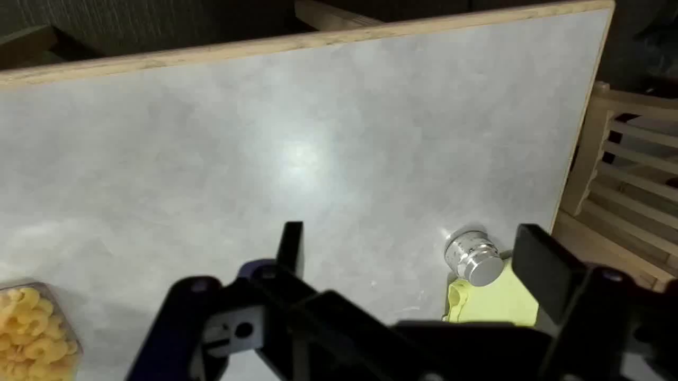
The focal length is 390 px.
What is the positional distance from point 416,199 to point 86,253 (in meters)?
0.450

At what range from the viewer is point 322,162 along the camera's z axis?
0.513 meters

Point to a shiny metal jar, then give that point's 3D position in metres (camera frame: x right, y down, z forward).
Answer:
(474, 257), at (0.215, 0.104, 0.622)

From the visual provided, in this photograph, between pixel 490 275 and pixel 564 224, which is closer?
pixel 490 275

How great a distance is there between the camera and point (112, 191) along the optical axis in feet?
1.486

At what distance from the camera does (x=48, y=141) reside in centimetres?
40.7

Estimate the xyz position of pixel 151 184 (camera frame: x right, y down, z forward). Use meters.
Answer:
(-0.224, -0.009, 0.462)

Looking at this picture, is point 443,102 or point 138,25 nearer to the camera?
point 443,102

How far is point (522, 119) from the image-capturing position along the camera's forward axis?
0.574 metres

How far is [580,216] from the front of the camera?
1.061 m

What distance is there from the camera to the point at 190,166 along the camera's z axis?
1.523 feet

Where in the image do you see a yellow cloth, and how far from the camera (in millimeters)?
(496, 302), 775 millimeters

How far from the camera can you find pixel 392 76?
481 millimetres

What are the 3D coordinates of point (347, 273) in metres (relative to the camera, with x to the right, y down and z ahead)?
(0.012, 0.132, 0.631)

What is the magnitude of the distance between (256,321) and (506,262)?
69.6cm

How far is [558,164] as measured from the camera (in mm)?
642

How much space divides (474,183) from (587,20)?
0.265 meters

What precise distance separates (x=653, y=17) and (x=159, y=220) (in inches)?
62.04

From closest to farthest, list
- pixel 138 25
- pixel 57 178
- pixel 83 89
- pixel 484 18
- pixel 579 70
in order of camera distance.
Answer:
pixel 83 89, pixel 57 178, pixel 484 18, pixel 579 70, pixel 138 25
